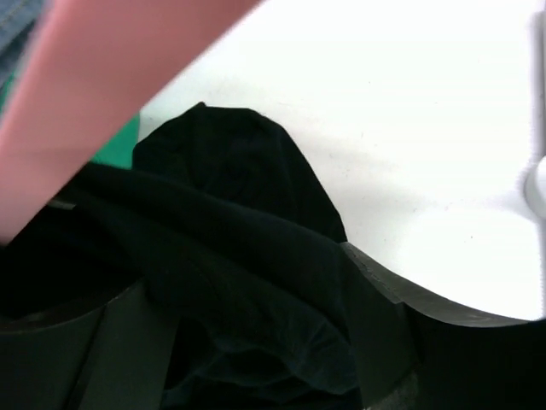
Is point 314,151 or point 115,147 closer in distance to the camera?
point 314,151

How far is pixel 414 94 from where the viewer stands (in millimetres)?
344

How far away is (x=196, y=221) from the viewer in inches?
5.28

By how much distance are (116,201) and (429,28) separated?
381 mm

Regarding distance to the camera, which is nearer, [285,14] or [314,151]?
[314,151]

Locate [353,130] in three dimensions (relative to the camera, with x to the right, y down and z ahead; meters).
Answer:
(0.084, -0.082, 0.359)

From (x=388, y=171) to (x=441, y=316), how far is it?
27.7 centimetres

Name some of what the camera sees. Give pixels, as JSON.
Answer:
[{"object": "hanger", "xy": [94, 94]}]

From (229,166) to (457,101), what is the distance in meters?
0.238

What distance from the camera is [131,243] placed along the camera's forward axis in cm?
12.2

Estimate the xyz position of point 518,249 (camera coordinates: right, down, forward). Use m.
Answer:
(0.192, 0.033, 0.263)

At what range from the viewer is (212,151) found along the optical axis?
1.287 feet

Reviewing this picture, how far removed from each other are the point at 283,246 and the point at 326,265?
2.7 centimetres

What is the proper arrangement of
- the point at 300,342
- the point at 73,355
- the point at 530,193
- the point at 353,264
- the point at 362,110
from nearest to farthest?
the point at 73,355
the point at 353,264
the point at 300,342
the point at 530,193
the point at 362,110

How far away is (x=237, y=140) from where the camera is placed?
0.383 meters

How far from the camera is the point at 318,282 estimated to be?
0.165 m

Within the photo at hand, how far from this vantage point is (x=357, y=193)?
1.097 feet

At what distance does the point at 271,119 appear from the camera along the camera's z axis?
411 mm
